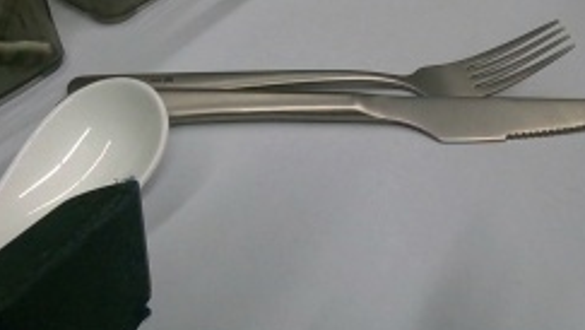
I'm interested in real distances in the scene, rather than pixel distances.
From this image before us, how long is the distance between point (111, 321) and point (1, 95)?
0.147 meters

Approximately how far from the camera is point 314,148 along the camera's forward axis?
0.625 feet

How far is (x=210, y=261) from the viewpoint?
160mm

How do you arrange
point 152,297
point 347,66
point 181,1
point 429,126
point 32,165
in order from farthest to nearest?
point 181,1 > point 347,66 > point 429,126 > point 32,165 > point 152,297

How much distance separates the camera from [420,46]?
0.756 feet

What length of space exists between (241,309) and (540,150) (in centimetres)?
12.7

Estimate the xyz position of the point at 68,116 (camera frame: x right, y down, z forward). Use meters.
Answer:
(-0.071, -0.015, 0.175)

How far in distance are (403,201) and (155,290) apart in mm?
84

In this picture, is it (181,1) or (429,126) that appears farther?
(181,1)

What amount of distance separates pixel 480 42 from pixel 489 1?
0.036m

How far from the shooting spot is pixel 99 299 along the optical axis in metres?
0.077

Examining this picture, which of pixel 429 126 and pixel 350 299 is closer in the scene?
pixel 350 299

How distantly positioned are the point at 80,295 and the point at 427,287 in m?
0.111

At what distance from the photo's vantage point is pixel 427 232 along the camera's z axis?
6.64 inches

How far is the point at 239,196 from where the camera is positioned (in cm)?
17.6

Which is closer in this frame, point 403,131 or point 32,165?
point 32,165

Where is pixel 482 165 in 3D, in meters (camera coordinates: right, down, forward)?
(0.071, 0.000, 0.188)

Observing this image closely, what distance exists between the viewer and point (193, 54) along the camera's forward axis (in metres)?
0.220

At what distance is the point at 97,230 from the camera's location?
76mm

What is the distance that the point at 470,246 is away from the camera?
0.166 metres

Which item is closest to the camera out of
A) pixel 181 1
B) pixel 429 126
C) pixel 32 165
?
pixel 32 165

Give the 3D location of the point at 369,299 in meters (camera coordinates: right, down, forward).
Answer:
(0.023, 0.040, 0.153)

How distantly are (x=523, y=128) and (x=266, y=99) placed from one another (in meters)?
0.101
